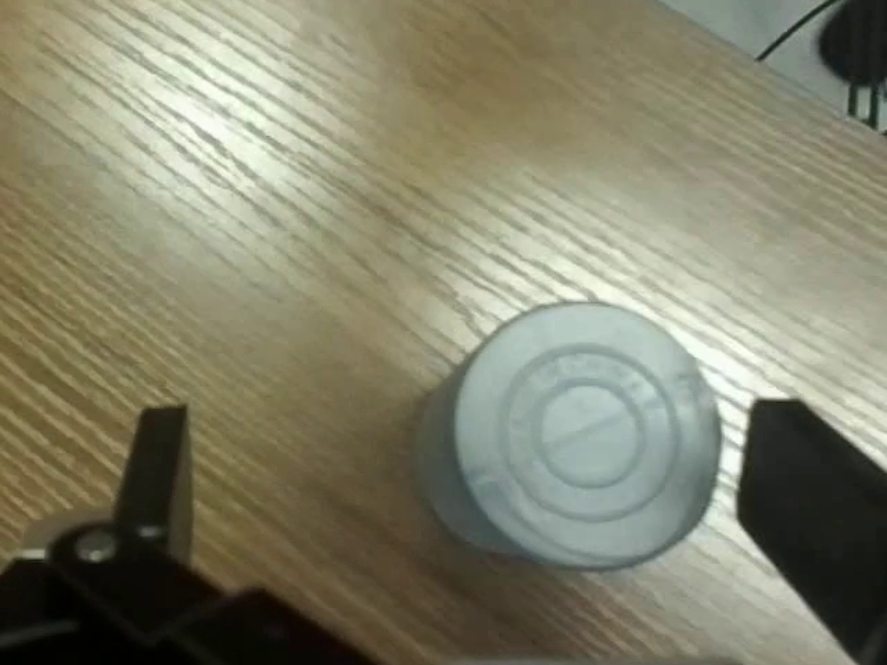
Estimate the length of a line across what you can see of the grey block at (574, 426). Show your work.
True span ~ 4.5 cm
Edges: (545, 562), (601, 302)
Span in pixels = sqrt((601 - 545)**2 + (562 - 302)**2) = 266 px
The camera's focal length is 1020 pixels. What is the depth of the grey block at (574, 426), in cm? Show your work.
Depth = focal length * true span / span in pixels = 1020 * 4.5 / 266 = 17.3 cm
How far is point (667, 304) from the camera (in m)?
0.242
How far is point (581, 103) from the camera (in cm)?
25.2
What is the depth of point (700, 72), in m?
0.252
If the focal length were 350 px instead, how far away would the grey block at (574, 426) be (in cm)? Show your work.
Depth = focal length * true span / span in pixels = 350 * 4.5 / 266 = 5.9 cm
